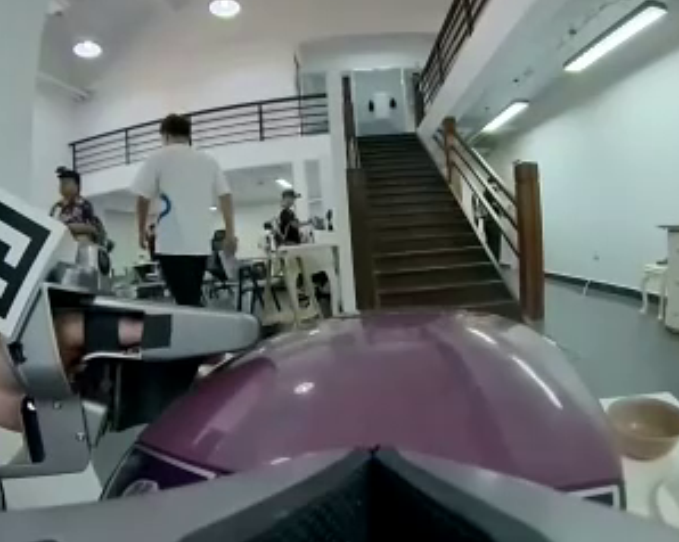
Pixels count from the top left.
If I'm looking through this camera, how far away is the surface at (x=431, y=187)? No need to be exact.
It's 439 centimeters away.
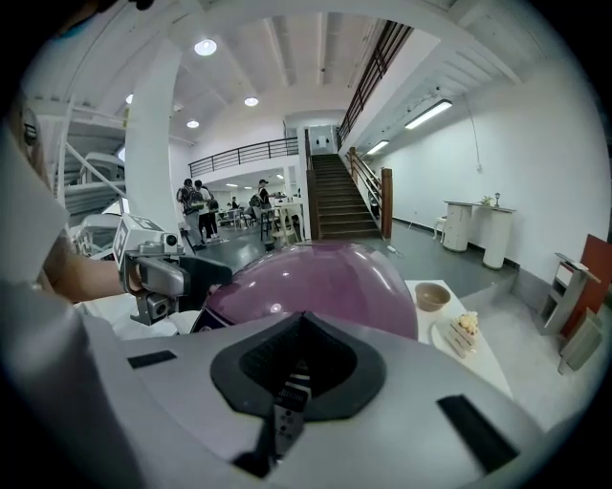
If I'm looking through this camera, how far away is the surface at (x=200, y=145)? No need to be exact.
It's 562 centimeters away.
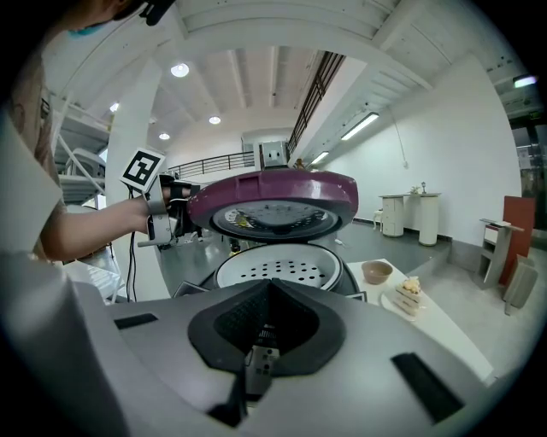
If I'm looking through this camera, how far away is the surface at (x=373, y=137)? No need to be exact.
It's 230 centimeters away.
